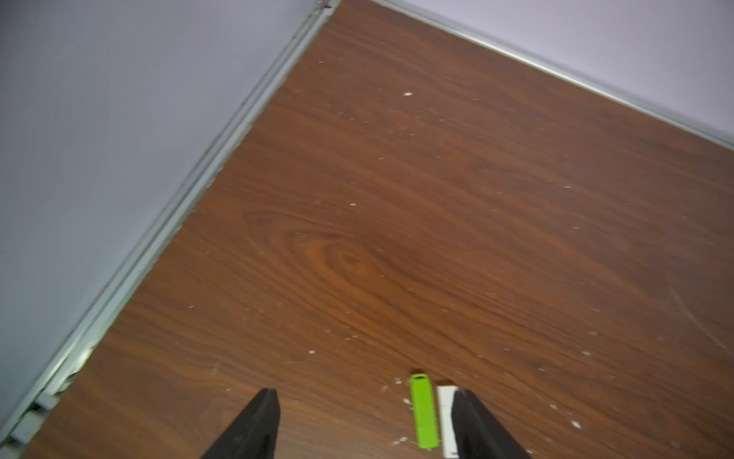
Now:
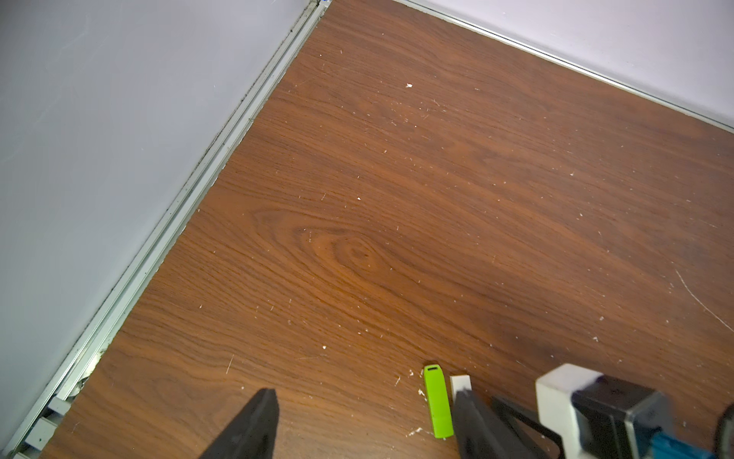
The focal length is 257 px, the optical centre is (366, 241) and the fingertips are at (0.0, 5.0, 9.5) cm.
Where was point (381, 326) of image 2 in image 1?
[369, 333]
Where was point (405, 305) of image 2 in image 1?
[394, 312]
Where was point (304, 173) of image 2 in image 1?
[300, 177]
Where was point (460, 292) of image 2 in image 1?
[450, 301]
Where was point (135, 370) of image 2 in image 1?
[123, 367]
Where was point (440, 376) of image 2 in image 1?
[427, 385]
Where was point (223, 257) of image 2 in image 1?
[216, 258]
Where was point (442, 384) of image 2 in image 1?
[428, 393]
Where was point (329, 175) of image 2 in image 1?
[324, 180]
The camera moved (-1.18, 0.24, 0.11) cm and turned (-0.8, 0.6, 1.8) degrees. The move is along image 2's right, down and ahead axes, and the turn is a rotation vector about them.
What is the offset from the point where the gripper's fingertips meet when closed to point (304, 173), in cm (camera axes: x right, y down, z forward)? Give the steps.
In image 1: (300, 177)
Lens distortion: small
Corrected for the turn = (300, 177) rotated by (0.8, -0.6, -1.8) degrees = (295, 175)
Disparity in x = 295 - 304 = -9 px, too small to triangulate
Depth ≈ 30.6 cm
Right of the camera ≈ -7.4 cm
Down from the camera ≈ -7.7 cm
From the fingertips = (right, down, depth) - fingertips = (-7.4, -7.7, 30.6) - (0.0, 5.0, 9.5) = (-7.4, -12.7, 21.1) cm
If I closed now, would that point be between the fingertips? no
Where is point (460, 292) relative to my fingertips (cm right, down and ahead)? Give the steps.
In image 1: (450, 301)
Lens distortion: small
Corrected for the turn = (450, 301) rotated by (0.8, -0.6, -1.8) degrees = (449, 294)
Disparity in x = 449 - 460 = -11 px
Pixels from centre = 449 - 366 = 83 px
Depth = (focal length × move right - pixels from centre × move ahead) / disparity = (257 × (-1.18) - 83 × 0.11) / (-11) = (-303.26 - 9.13) / (-11) = -312.39 / (-11) = 28.4 cm
Right of the camera ≈ 10.3 cm
Down from the camera ≈ 5.2 cm
From the fingertips = (right, down, depth) - fingertips = (10.3, 5.2, 28.4) - (0.0, 5.0, 9.5) = (10.3, 0.2, 18.9) cm
If I closed now, would that point be between the fingertips? no
